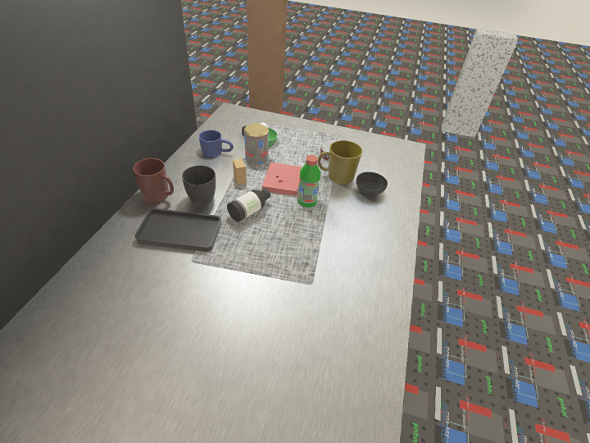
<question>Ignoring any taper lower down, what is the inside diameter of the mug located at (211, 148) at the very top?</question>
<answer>6 centimetres</answer>
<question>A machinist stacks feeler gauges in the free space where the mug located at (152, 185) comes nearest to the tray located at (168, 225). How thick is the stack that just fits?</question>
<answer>4 centimetres</answer>
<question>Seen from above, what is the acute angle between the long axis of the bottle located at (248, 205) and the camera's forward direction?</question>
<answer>40°</answer>
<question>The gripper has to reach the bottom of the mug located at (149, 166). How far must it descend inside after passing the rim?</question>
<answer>9 centimetres</answer>
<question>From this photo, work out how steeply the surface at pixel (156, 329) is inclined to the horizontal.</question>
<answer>0°</answer>
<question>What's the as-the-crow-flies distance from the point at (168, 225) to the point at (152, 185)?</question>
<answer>12 centimetres</answer>
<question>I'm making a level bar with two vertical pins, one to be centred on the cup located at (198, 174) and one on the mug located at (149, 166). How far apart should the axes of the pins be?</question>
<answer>13 centimetres</answer>
